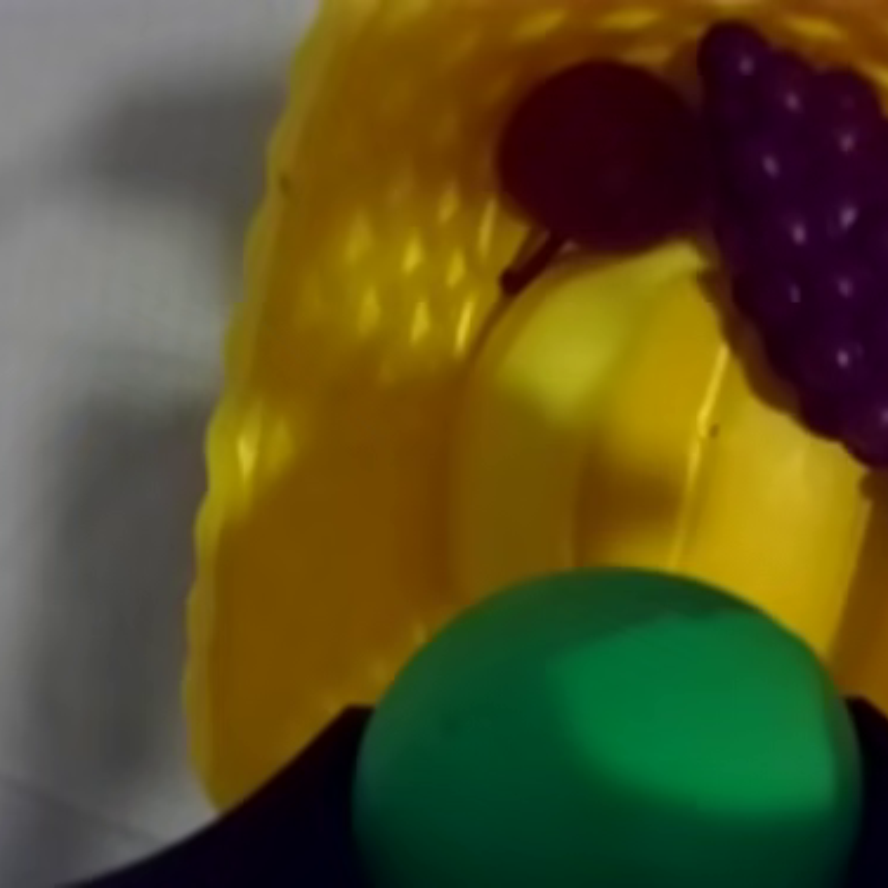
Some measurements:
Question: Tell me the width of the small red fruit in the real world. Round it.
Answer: approx. 5 cm

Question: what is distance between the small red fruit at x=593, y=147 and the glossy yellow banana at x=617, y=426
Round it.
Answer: approx. 7 cm

